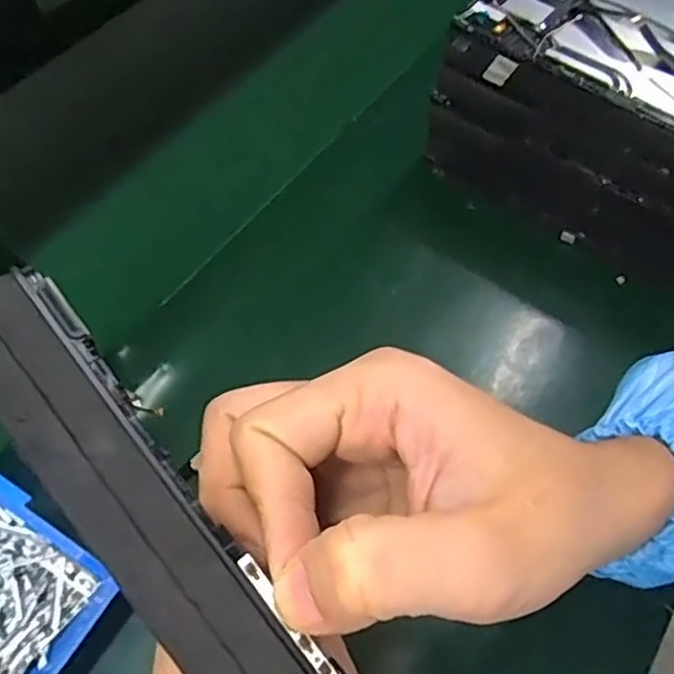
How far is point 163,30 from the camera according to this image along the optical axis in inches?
26.24

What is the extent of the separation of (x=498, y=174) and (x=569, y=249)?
0.262 ft

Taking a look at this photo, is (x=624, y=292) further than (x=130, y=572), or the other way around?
(x=624, y=292)

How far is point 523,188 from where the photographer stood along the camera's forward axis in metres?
0.490

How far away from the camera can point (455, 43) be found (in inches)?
17.44

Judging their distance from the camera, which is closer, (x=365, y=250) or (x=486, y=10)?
(x=486, y=10)

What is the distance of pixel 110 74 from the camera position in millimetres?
678

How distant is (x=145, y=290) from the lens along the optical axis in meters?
0.506

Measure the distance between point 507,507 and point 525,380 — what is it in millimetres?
302

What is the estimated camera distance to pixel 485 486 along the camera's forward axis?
171 mm

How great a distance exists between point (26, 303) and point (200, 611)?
86 mm

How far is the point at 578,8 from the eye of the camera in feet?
1.461

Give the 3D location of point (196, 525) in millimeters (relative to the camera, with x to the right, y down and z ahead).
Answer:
(-34, 46, 165)

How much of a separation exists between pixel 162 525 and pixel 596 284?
425mm

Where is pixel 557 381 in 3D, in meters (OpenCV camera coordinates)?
(0.153, 0.030, 0.448)

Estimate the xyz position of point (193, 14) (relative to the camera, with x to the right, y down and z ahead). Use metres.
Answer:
(-0.140, -0.317, 0.658)

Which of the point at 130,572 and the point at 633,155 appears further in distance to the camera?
the point at 633,155

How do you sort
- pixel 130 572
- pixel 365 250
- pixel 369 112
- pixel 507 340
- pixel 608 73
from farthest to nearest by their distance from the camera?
pixel 369 112 → pixel 365 250 → pixel 507 340 → pixel 608 73 → pixel 130 572

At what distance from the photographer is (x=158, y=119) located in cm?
67.9

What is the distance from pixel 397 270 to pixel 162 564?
1.195ft

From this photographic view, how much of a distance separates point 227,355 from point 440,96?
247 mm

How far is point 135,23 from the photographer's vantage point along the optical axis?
2.194 ft

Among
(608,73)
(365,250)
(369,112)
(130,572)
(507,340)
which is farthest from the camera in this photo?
(369,112)
